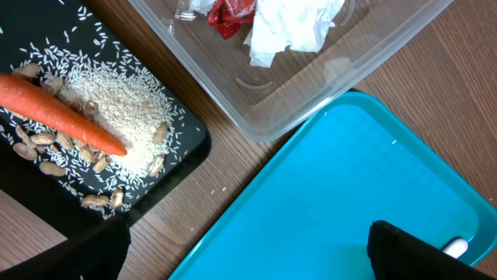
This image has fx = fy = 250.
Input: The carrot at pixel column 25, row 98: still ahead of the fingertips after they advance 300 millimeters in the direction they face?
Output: no
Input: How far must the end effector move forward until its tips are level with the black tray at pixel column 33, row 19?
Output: Roughly 191 millimeters.
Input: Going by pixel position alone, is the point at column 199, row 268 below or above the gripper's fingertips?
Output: The point at column 199, row 268 appears below the gripper's fingertips in the photo.
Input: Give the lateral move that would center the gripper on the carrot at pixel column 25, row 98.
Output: I'd say 202 millimeters left.
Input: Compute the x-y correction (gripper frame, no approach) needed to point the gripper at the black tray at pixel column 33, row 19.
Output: Move 204 millimeters left and 71 millimeters up.
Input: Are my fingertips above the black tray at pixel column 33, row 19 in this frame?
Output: No.
